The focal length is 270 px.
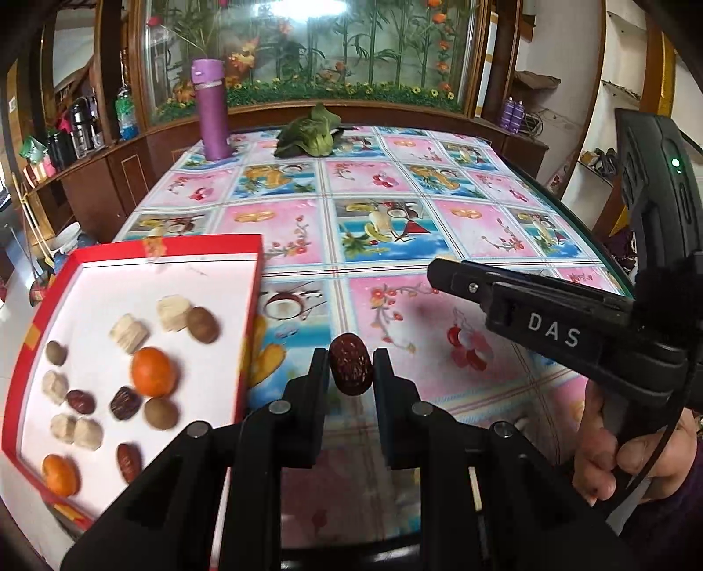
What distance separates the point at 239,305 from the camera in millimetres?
209

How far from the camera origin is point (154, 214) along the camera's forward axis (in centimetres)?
30.6

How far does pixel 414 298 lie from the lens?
0.237 metres

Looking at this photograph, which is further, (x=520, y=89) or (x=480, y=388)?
(x=520, y=89)

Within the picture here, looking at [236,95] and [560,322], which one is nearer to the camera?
[560,322]

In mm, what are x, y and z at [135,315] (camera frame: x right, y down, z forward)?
(-191, 23, 186)

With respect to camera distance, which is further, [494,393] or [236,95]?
[236,95]

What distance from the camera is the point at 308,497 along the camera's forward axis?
0.120m

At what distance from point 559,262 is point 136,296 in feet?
1.703

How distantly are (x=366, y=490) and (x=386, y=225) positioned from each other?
273 millimetres

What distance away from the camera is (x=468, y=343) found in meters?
0.206

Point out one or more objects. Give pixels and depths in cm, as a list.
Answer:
- red box (250,307): 18.2 cm
- leafy green vegetable (309,136): 42.6 cm
- dark red date (350,370): 11.4 cm
- bench (483,229): 33.3 cm
- purple flask (212,112): 38.9 cm

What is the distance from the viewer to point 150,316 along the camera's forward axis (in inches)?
7.41

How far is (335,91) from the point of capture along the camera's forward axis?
1095 millimetres

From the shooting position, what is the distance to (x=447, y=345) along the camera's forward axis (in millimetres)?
204

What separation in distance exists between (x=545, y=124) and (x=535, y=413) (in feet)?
6.369

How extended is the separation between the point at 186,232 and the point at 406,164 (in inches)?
15.72

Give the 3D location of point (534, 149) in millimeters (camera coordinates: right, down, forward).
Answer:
(1179, -884, 1237)
